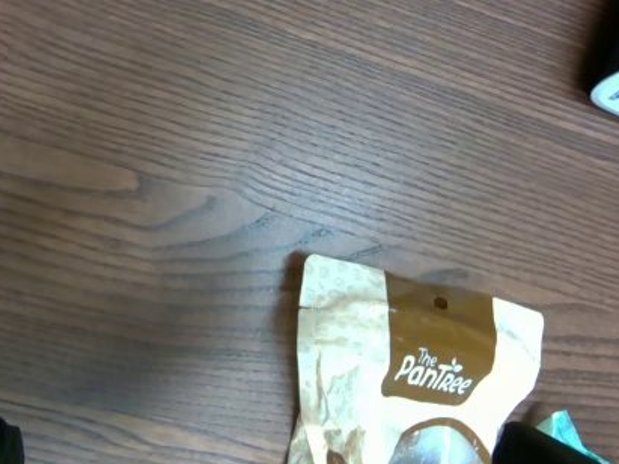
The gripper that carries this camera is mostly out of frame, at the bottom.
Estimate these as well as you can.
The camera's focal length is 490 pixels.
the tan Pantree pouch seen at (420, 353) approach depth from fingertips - 12.3 cm
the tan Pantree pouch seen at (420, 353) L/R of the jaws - Right
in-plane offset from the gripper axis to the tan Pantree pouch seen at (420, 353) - 8.2 cm right, then 6.6 cm down
